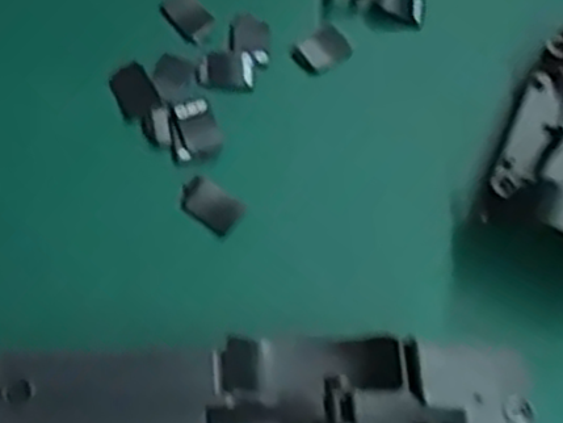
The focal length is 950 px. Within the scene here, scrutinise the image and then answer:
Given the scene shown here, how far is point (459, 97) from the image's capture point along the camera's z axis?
0.290m

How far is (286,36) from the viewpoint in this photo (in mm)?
285

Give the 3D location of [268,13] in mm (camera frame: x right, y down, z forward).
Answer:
(-4, -60, 287)

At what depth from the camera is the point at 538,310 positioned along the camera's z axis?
0.867ft

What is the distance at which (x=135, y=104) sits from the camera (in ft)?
0.878

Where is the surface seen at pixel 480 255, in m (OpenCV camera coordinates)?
(0.053, 0.011, 0.269)

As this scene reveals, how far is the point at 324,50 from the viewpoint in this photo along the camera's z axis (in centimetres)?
28.4

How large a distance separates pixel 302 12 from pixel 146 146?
66 millimetres

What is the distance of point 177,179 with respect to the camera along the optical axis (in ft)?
0.859

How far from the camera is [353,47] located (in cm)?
29.0

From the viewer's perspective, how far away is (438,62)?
0.965 ft

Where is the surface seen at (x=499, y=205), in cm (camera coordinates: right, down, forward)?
(5.7, -0.2, 26.3)

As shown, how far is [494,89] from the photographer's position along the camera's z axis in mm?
292
